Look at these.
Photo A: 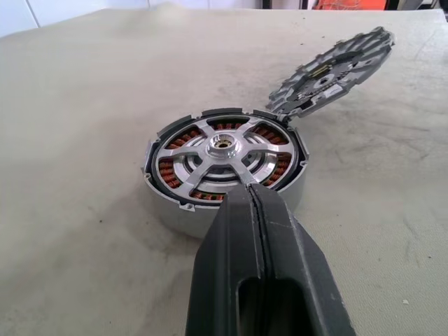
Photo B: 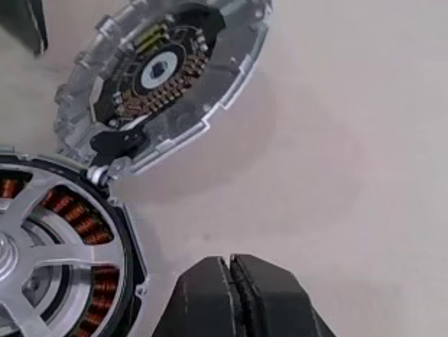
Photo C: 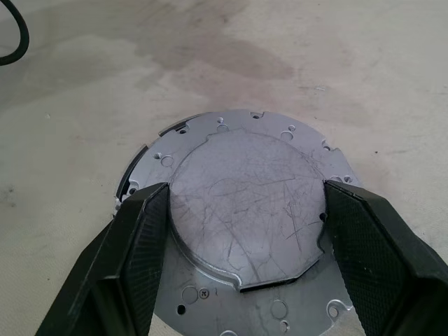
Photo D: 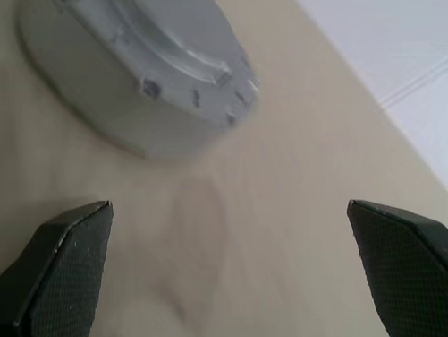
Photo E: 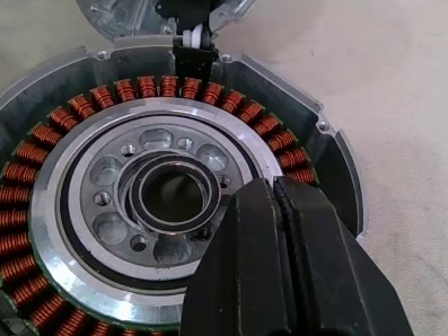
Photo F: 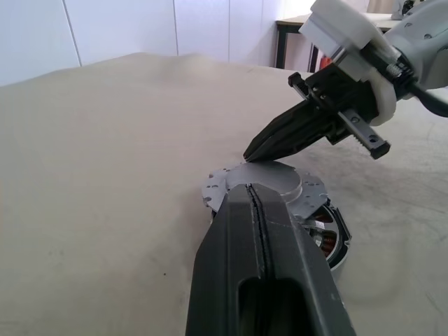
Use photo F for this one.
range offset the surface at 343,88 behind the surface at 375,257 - 2.8 centimeters.
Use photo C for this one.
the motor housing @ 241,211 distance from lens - 9.5 centimeters.
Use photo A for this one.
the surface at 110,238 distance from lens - 13.0 centimeters.
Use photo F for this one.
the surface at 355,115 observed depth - 18.6 centimeters.
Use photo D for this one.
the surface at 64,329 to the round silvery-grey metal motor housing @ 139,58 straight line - 7.5 centimeters.
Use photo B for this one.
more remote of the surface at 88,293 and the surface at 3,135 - The surface at 3,135.
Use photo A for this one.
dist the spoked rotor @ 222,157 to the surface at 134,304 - 7.4 centimeters.
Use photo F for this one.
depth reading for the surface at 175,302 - 14.0 centimeters.
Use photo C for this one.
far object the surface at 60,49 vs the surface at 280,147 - The surface at 60,49.
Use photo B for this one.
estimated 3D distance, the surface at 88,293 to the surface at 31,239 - 2.2 centimeters.
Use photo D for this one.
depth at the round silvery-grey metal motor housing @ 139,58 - 10.4 centimeters.
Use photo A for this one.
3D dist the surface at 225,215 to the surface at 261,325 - 2.7 centimeters.
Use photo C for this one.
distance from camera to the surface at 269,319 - 8.1 centimeters.
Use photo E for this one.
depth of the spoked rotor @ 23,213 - 10.0 centimeters.
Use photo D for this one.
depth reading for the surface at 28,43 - 10.9 centimeters.
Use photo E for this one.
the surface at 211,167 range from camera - 11.4 centimeters.
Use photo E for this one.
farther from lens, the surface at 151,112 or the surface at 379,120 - The surface at 379,120.
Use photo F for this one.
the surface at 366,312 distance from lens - 13.3 centimeters.
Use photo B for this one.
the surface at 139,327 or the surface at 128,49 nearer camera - The surface at 139,327.
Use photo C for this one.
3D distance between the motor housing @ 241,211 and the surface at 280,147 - 3.1 centimeters.
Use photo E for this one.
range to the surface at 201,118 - 11.7 centimeters.
